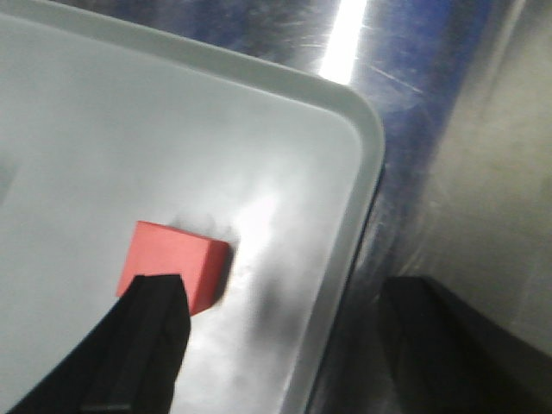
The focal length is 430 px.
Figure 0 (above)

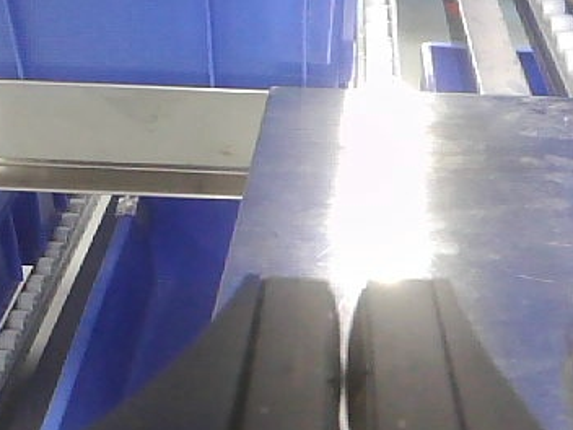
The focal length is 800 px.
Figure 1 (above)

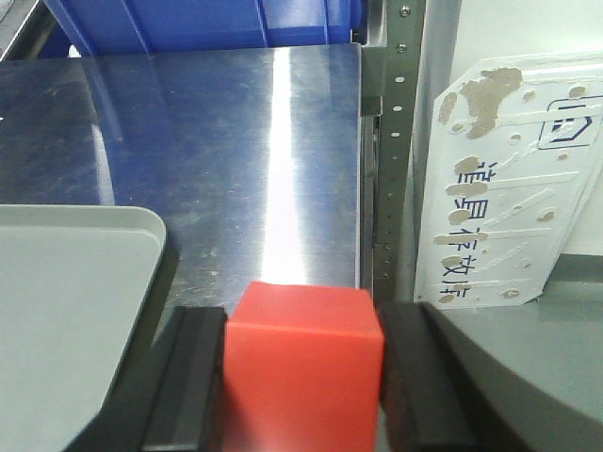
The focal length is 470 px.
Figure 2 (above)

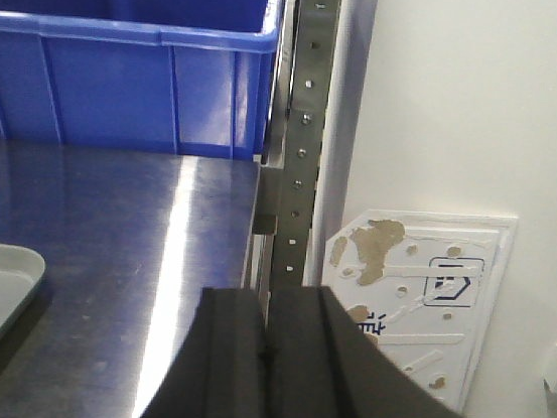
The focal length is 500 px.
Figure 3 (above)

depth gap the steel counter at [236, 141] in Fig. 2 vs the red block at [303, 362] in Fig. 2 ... 0.309 m
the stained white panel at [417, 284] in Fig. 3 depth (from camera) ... 0.889 m
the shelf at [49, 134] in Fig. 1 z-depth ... 0.600 m
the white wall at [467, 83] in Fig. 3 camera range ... 0.761 m
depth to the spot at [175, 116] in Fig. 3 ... 0.570 m
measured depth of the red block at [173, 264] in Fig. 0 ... 0.187 m
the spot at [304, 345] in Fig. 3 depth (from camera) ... 0.094 m
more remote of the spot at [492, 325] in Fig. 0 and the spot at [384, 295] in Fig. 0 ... the spot at [384, 295] in Fig. 0
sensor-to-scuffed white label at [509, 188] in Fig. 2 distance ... 0.877 m
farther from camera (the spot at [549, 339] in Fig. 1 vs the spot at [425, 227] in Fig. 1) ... the spot at [425, 227] in Fig. 1
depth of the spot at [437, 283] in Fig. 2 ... 1.082 m
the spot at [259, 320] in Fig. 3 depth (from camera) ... 0.101 m
